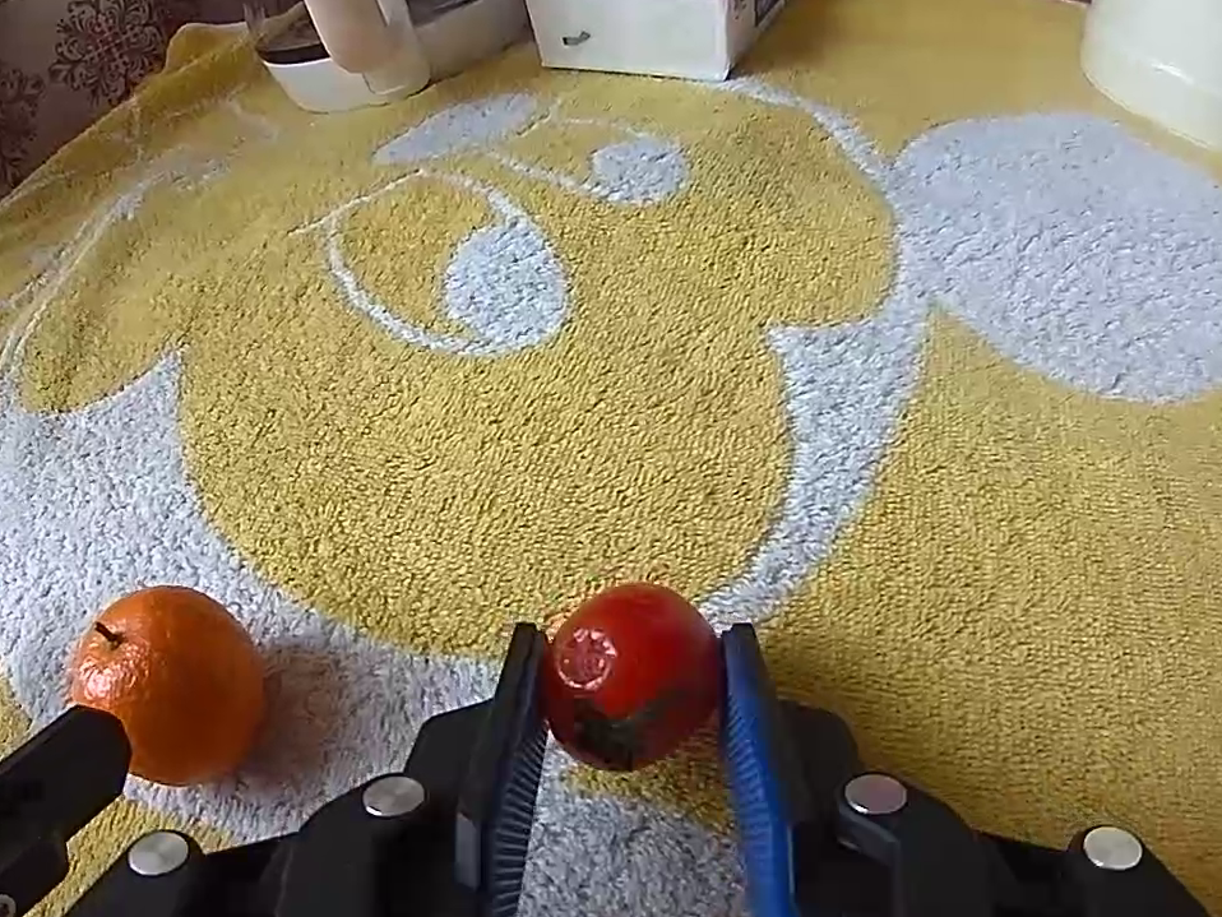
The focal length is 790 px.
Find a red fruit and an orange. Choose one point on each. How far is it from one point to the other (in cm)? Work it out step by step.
Red fruit: pixel (632, 674), depth: about 10.7 cm
Orange: pixel (163, 656), depth: about 11.9 cm
Difference in the image plane: about 8.3 cm
Depth difference = 11.9 - 10.7 = 1.2 cm
Straight-line distance = sqrt(difference in the image plane^2 + depth difference^2) = sqrt(8.3^2 + 1.2^2) = 8.4 cm
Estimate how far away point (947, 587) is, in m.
0.142
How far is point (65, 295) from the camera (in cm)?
25.4
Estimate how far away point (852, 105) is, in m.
0.267
